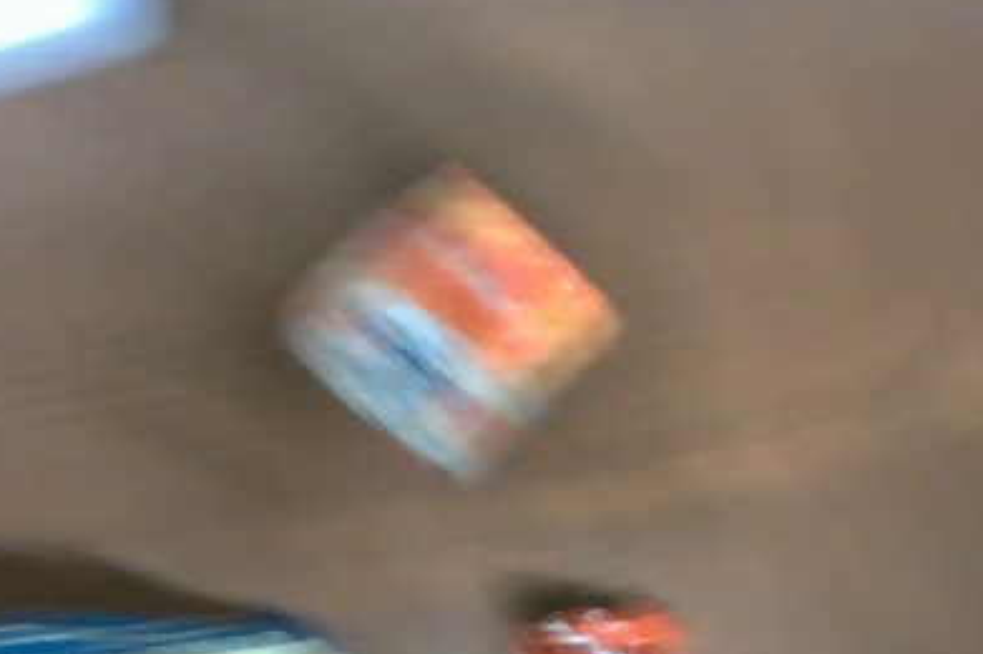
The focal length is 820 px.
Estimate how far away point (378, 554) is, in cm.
23.1
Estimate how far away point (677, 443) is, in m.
0.261
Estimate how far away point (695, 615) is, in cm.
24.9
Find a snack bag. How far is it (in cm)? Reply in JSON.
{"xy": [443, 323], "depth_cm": 21.0}
